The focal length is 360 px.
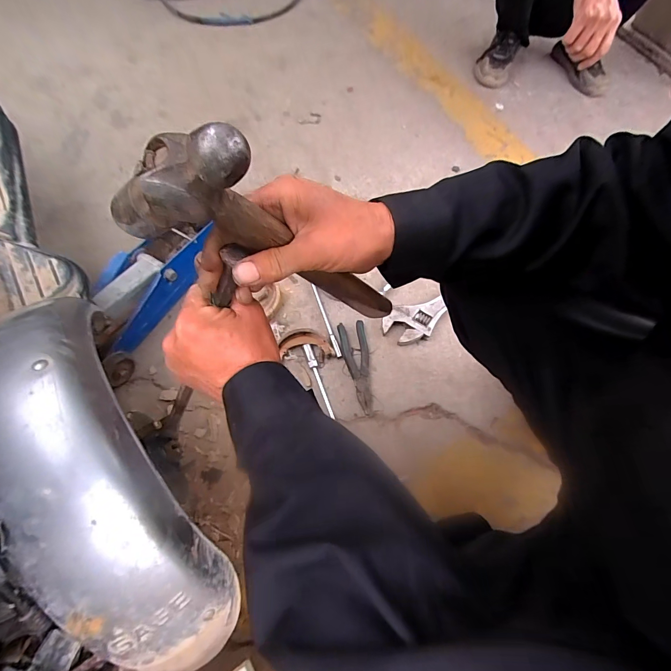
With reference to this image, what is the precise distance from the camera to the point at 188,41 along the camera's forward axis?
1146mm

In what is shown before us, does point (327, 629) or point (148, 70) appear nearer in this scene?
point (327, 629)

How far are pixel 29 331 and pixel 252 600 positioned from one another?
28.0cm

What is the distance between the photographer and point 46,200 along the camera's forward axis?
84.4cm

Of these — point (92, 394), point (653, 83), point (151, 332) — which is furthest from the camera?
point (653, 83)

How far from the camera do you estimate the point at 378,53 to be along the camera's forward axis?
1.140 metres

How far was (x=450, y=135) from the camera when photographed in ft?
3.384

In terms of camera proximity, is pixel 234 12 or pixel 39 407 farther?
pixel 234 12

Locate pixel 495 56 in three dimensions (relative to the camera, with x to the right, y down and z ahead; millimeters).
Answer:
(489, -855, 1110)

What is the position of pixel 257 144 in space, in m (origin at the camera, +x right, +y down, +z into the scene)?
(-0.221, -0.544, 1.032)

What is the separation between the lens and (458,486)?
2.060 feet

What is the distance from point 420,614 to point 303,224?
235 millimetres

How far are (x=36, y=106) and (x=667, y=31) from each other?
1871mm

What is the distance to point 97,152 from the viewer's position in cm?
96.0

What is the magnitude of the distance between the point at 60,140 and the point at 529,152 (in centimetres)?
130.0

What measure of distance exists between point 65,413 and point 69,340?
74 mm

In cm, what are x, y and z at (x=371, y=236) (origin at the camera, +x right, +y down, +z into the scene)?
(2.6, -7.1, 25.9)

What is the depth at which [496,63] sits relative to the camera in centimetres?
111.2

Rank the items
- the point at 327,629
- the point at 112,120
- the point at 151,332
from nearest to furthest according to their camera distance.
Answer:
the point at 327,629
the point at 151,332
the point at 112,120

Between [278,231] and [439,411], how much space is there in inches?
20.61

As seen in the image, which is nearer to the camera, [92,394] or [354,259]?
[354,259]

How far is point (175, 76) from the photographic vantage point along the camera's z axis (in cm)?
108.3

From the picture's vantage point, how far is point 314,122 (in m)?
1.010
